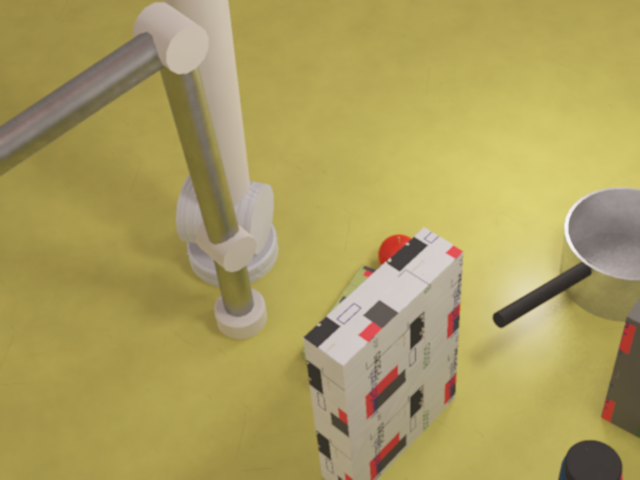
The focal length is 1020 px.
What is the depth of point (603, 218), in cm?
149.8
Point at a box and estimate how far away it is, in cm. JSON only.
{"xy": [386, 359], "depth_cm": 111.9}
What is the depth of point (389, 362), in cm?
112.9
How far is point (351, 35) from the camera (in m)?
1.88
